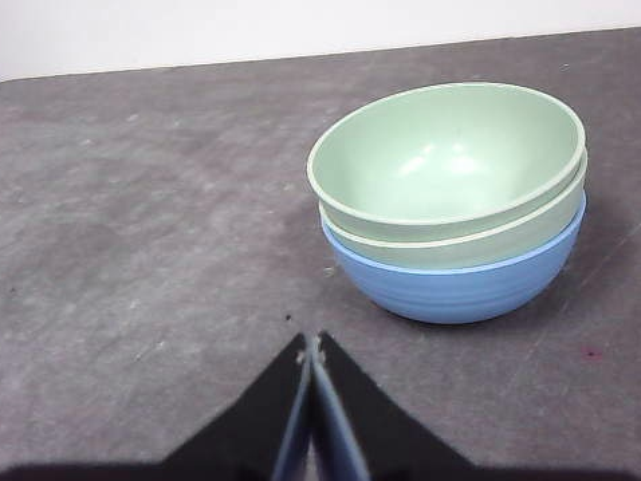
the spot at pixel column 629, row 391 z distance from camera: 26.3 cm
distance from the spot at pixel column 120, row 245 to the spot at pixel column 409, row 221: 26.9 cm
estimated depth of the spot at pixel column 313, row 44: 76.8 cm
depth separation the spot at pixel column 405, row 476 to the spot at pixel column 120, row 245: 38.8 cm
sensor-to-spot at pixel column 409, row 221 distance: 25.7 cm
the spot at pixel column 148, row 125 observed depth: 67.0 cm
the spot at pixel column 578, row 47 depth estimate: 62.4 cm
